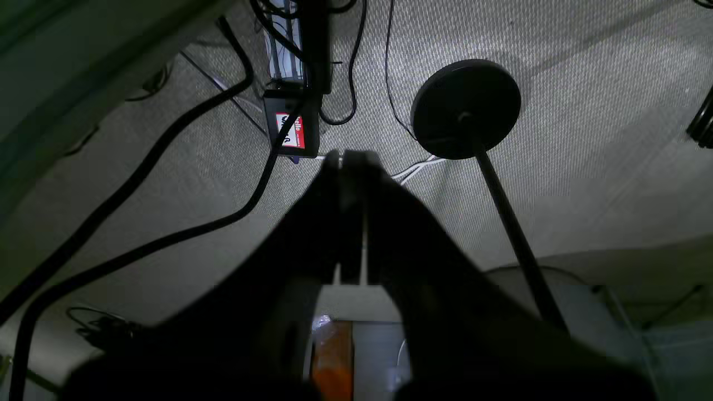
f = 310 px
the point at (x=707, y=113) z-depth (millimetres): 592
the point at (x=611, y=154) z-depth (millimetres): 668
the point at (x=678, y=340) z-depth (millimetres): 1055
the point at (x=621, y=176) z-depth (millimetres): 713
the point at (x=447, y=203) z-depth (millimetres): 798
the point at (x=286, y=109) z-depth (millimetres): 531
